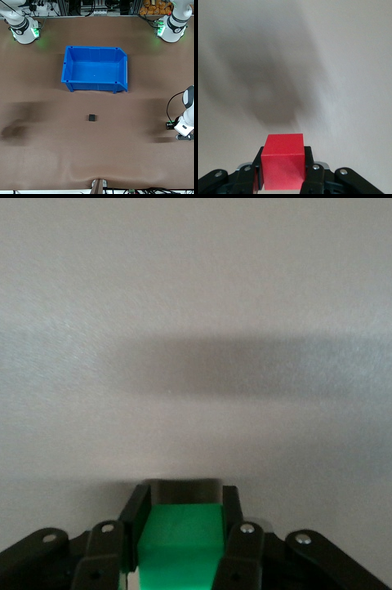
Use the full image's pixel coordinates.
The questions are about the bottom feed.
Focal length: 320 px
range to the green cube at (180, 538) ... 13 cm
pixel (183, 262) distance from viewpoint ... 15 cm
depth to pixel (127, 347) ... 16 cm
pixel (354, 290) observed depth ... 16 cm
